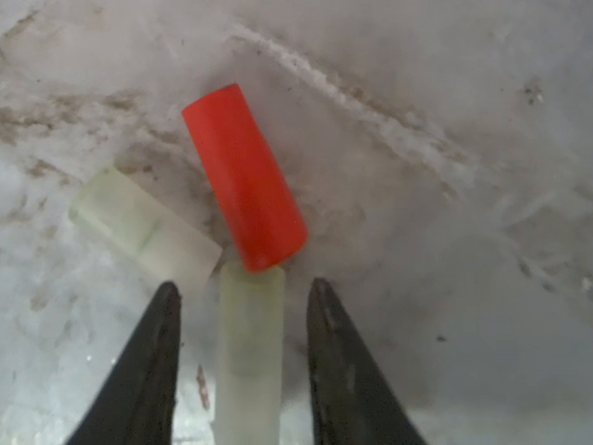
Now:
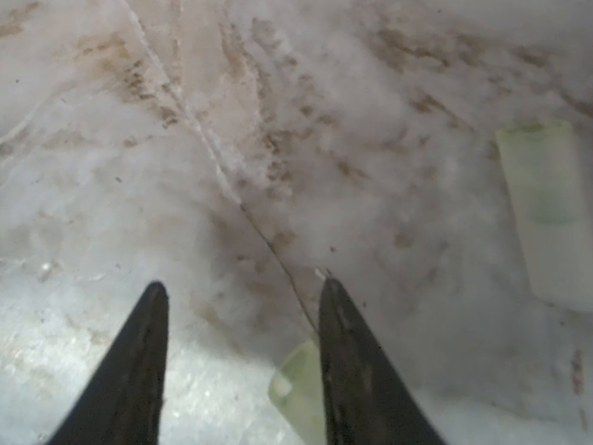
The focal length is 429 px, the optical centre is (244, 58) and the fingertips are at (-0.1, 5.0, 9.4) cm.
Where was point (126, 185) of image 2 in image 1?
out of view
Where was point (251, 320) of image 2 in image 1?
out of view
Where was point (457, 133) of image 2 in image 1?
[68, 189]
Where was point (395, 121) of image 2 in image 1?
[16, 191]
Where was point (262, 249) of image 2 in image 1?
out of view
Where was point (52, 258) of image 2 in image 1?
out of view
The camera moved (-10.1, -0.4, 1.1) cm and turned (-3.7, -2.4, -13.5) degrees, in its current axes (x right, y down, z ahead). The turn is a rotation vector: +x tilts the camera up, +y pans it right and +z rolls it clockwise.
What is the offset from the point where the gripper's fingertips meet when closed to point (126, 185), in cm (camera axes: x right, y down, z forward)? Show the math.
In image 1: out of view, so can't triangulate
Depth ≈ 11.7 cm
Right of the camera ≈ -3.2 cm
Down from the camera ≈ 3.2 cm
From the fingertips = (right, down, depth) - fingertips = (-3.2, 3.2, 11.7) - (-0.1, 5.0, 9.4) = (-3.1, -1.8, 2.3) cm
Between the fingers? no
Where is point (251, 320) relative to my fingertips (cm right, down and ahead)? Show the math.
In image 1: out of view, so can't triangulate
Depth ≈ 11.0 cm
Right of the camera ≈ 0.2 cm
Down from the camera ≈ 6.3 cm
From the fingertips = (right, down, depth) - fingertips = (0.2, 6.3, 11.0) - (-0.1, 5.0, 9.4) = (0.3, 1.3, 1.6) cm
Between the fingers? no
